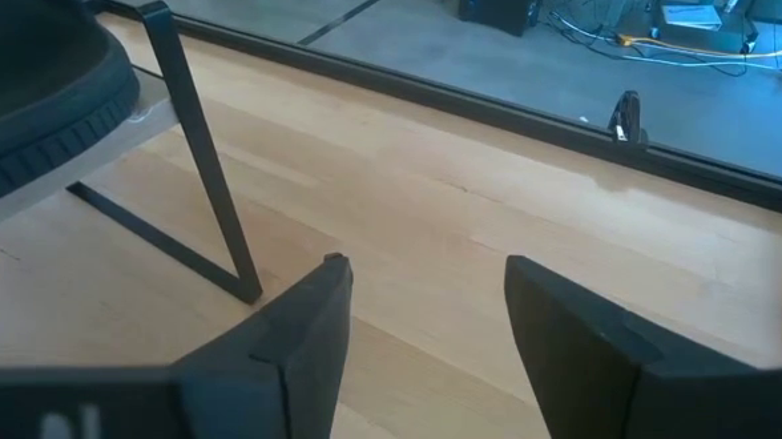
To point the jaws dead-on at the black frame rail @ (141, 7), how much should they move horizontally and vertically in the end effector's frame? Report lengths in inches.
Left: 4.0 inches; up: 2.6 inches.
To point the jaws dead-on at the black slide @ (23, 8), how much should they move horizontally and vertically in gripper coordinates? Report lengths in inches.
Left: 5.1 inches; up: 2.5 inches.
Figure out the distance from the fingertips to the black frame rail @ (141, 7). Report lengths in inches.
Roughly 5.5 inches.
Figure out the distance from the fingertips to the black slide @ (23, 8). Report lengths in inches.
Roughly 6.1 inches.
